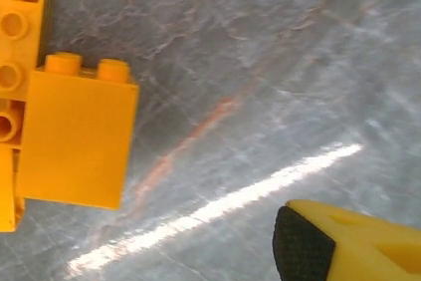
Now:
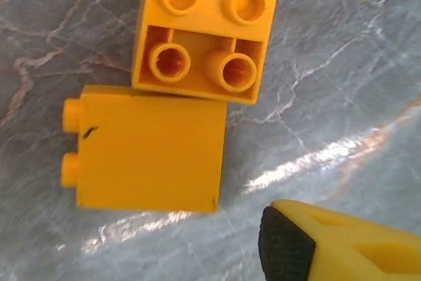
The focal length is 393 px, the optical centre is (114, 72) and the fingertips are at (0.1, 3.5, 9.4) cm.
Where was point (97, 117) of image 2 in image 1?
out of view
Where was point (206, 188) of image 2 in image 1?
[2, 213]
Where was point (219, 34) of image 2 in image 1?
out of view
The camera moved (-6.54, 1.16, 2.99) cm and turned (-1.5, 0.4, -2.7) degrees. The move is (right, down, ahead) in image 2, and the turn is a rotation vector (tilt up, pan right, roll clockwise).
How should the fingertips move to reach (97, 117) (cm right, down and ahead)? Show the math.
Same point in image 1: out of view, so can't triangulate
Depth by eye ≈ 10.2 cm
Right of the camera = (x − centre x) × depth / focal length = (97 − 114) × 10.2 / 393 = -0.4 cm
Down from the camera = (y − centre y) × depth / focal length = (117 − 72) × 10.2 / 393 = 1.2 cm
Offset = (right, down, depth) − fingertips = (-0.4, 1.2, 10.2) − (0.1, 3.5, 9.4) = (-0.5, -2.3, 0.8) cm
Between the fingers? no
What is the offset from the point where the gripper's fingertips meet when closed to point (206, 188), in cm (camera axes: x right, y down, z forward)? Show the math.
Same point in image 1: (2, 213)
Lens distortion: small
Without the rotation = (2, 213) rotated by (1.5, -0.4, 2.7) degrees = (-6, 196)
Shift in x = -6 − 206 = -212 px
Pixels from centre = -6 − 114 = -120 px
Depth = (focal length × move right − pixels from centre × move ahead) / shift = (393 × (-6.54) − (-120) × 2.99) / (-212) = (-2570.22 − (-358.8)) / (-212) = -2211.42 / (-212) = 10.4 cm
Right of the camera = (x − centre x) × depth / focal length = (206 − 114) × 10.4 / 393 = 2.4 cm
Down from the camera = (y − centre y) × depth / focal length = (188 − 72) × 10.4 / 393 = 3.1 cm
Offset = (right, down, depth) − fingertips = (2.4, 3.1, 10.4) − (0.1, 3.5, 9.4) = (2.3, -0.4, 1.0) cm
Between the fingers? maybe
